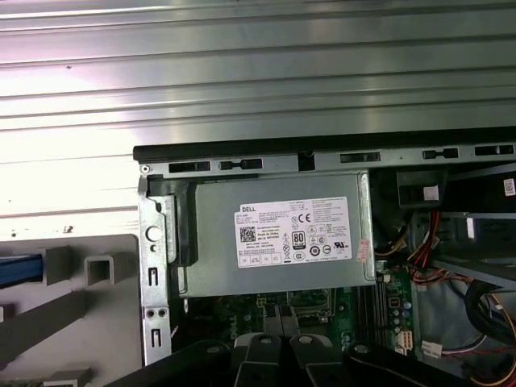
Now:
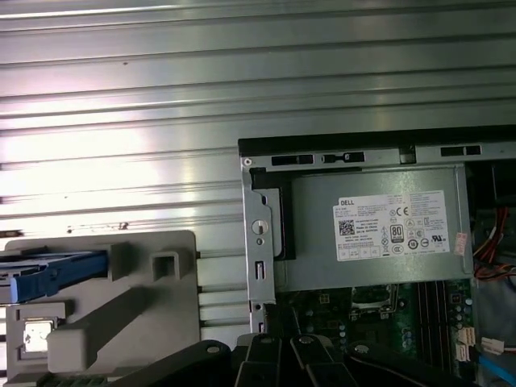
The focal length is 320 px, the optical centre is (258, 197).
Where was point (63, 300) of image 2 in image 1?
[2, 304]
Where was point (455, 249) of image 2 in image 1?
[357, 256]
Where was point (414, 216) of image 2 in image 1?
[316, 223]
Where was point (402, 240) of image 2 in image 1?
[304, 247]
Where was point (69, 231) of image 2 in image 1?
[13, 235]
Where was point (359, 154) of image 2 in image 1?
[256, 161]
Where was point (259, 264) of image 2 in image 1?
[152, 270]
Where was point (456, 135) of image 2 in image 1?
[356, 142]
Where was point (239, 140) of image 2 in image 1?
[135, 148]
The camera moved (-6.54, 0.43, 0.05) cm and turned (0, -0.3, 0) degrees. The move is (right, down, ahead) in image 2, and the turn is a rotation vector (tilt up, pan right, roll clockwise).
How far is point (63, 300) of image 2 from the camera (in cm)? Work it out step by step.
Match in image 1: (2, 304)
Lens distortion: small
Without the rotation = (2, 304) rotated by (0, 0.3, 0) degrees = (5, 304)
Parallax in x = 5 - 63 = -58 px
Pixels from centre = 5 - 258 = -253 px
Depth = (focal length * move right - pixels from centre * move ahead) / parallax = (320 * (-6.54) - (-253) * 0.05) / (-58) = (-2092.8 - (-12.65)) / (-58) = -2080.15 / (-58) = 35.9 cm
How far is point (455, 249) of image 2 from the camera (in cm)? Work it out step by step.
Match in image 1: (357, 256)
Lens distortion: small
Without the rotation = (357, 256) rotated by (0, 0.3, 0) degrees = (359, 256)
Parallax in x = 359 - 455 = -96 px
Pixels from centre = 359 - 258 = 101 px
Depth = (focal length * move right - pixels from centre * move ahead) / parallax = (320 * (-6.54) - 101 * 0.05) / (-96) = (-2092.8 - 5.05) / (-96) = -2097.85 / (-96) = 21.9 cm
